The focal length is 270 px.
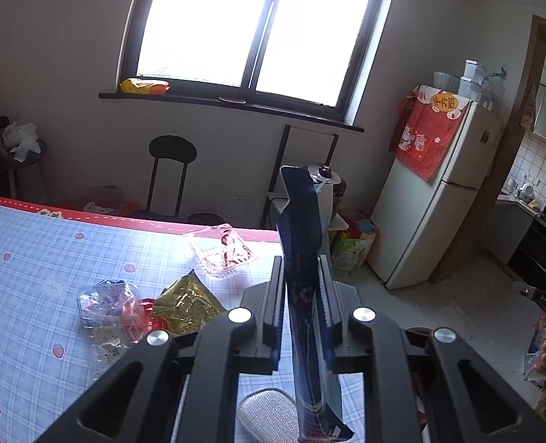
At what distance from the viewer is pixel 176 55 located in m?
1.156

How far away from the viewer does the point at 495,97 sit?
108.1cm

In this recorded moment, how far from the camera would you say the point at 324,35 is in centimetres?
133.1

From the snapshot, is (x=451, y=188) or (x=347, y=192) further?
(x=347, y=192)

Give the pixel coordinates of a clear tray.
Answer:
(221, 251)

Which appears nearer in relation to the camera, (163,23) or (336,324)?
(336,324)

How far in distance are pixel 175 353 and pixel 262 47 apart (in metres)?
1.561

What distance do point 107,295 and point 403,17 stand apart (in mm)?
2011

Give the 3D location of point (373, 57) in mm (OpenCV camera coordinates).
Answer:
(614, -1031, 1350)

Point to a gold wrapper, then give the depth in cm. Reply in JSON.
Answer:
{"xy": [187, 303], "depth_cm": 40.0}

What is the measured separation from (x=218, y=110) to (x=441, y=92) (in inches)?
52.22

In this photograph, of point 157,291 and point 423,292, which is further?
point 423,292

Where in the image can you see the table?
(19, 269)

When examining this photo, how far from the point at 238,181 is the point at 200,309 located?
1232 millimetres

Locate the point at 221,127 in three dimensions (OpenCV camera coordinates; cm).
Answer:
(-28.6, -49.7, 134.3)

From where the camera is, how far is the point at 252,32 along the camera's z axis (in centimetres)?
120.6

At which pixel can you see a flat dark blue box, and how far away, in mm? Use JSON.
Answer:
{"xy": [305, 312], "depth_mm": 115}

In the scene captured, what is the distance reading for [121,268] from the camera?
19.98 inches

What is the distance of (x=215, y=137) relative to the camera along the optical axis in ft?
4.485

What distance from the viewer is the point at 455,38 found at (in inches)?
50.96

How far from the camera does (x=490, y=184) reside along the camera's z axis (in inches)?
55.55
